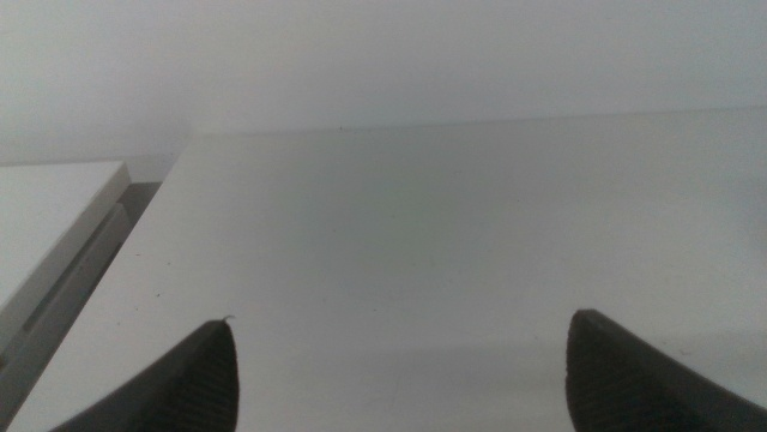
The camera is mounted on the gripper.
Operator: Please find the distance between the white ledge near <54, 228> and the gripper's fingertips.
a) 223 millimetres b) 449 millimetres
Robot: b)
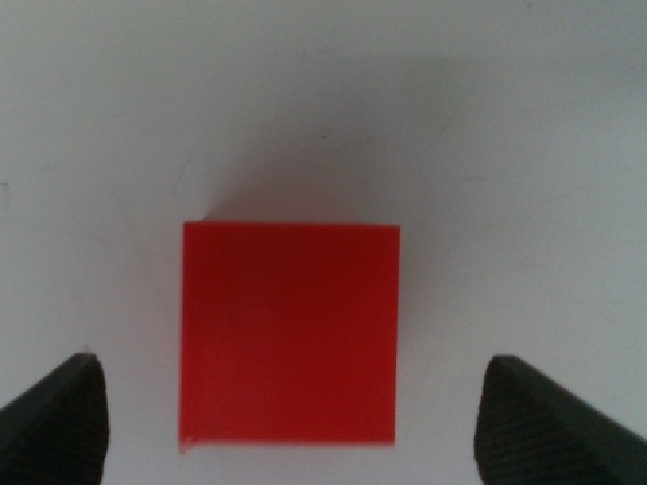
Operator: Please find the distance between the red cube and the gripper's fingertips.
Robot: 28 millimetres
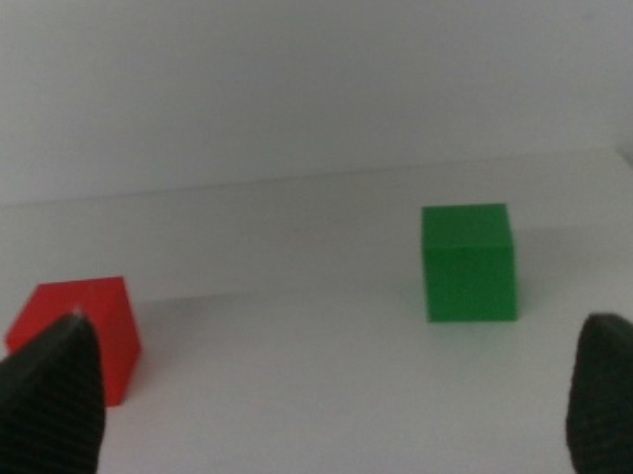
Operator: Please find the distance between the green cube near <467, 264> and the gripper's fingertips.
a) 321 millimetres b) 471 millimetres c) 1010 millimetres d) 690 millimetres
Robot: a)
